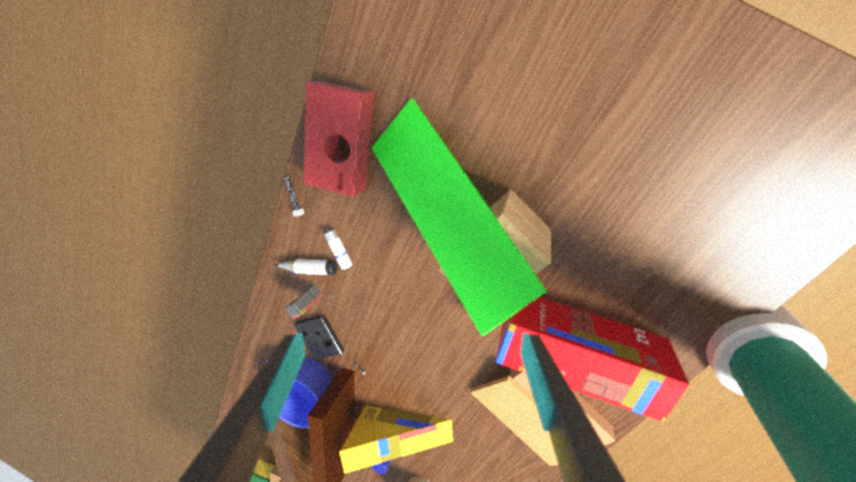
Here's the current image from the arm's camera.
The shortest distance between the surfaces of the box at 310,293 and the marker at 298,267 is 2.2 centimeters.
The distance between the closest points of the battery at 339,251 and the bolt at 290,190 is 3.5 centimeters.
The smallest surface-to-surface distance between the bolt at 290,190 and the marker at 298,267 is 6.0 centimeters.
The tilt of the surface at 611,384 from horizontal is 0°.
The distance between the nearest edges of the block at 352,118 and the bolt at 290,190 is 3.3 centimeters.
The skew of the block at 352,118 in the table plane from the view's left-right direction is 80°.
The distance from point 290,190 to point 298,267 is 9.9 centimeters.
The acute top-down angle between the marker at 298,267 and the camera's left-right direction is 5°.
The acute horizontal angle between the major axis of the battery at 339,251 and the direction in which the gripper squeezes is 66°.
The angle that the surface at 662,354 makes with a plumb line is 0°.
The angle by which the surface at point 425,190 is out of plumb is 59°.
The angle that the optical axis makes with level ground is 62°.
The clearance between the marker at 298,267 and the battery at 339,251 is 0.7 centimeters.
